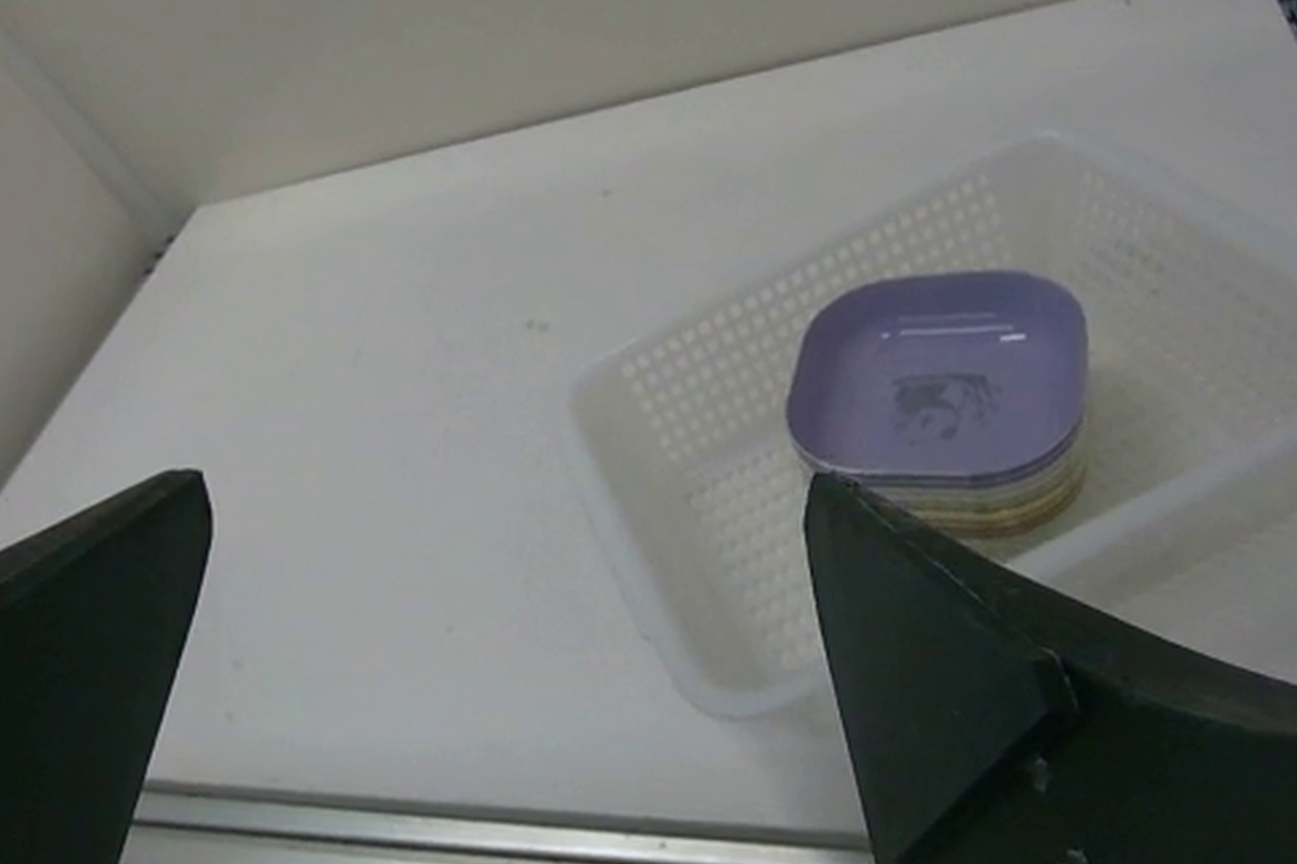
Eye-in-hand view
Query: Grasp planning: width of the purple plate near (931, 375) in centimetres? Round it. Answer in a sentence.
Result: It's about 14 cm across.
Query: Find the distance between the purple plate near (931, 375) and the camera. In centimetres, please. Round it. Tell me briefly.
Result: Close to 58 cm.
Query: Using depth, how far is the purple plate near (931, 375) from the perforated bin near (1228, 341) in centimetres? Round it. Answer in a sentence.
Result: I'd say 14 cm.
